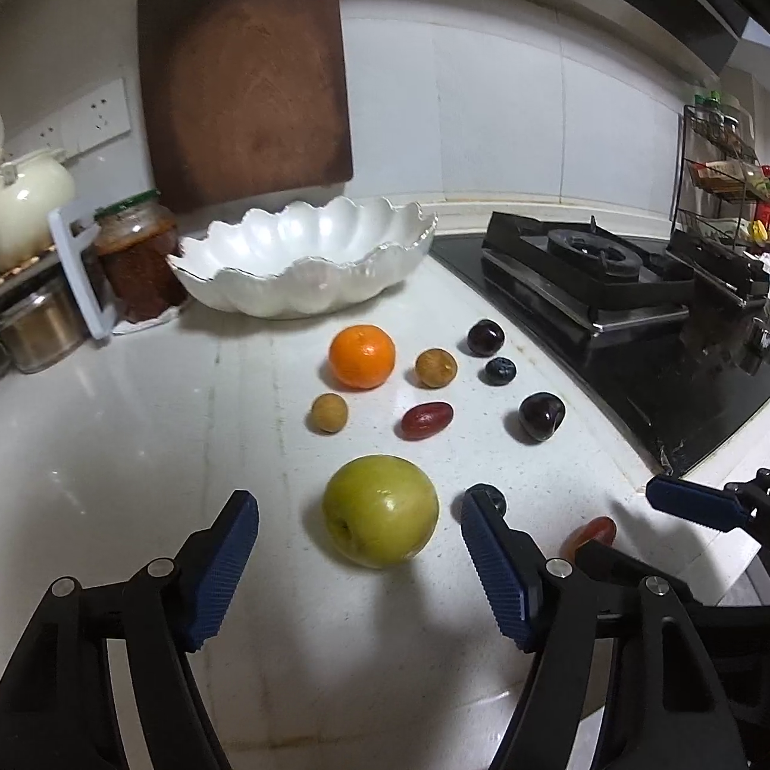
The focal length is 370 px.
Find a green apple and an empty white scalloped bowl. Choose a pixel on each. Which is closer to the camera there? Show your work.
Green apple: at (379, 512), depth ≈ 13.3 cm
Empty white scalloped bowl: at (304, 235), depth ≈ 46.2 cm
Depths: 13.3 < 46.2
Closer to the camera: green apple
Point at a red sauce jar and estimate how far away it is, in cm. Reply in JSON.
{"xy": [140, 259], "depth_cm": 31.9}
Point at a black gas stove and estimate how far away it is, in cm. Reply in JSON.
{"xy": [631, 306], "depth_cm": 26.4}
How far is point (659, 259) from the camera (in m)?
0.304
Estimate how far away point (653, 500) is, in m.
0.134
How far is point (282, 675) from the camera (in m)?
0.117
